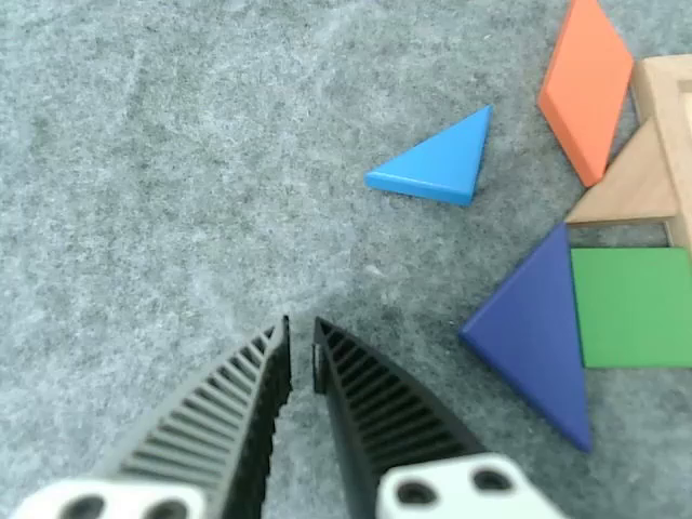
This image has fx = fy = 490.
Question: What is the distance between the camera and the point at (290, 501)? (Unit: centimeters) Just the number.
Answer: 15.1

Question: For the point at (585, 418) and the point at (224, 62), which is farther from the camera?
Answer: point at (224, 62)

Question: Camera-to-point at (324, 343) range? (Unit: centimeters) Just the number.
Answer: 12.2

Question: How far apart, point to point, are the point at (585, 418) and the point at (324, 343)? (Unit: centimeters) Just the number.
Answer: 8.3

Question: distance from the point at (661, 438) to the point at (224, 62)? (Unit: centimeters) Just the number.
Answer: 19.1

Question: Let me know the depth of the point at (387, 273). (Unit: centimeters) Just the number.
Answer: 16.4

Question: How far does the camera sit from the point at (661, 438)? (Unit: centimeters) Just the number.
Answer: 15.3

